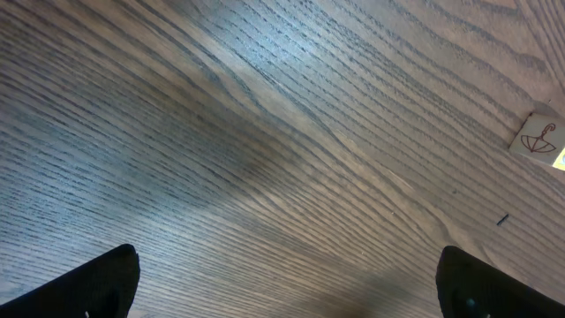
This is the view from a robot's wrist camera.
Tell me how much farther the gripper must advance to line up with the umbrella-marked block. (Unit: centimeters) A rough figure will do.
11 cm more.
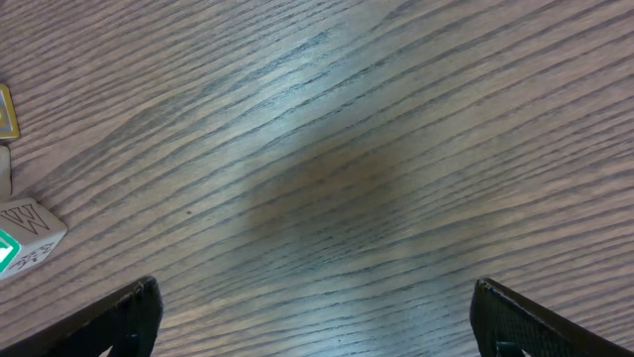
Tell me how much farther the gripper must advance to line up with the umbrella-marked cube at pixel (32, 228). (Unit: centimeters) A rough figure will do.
8 cm more.
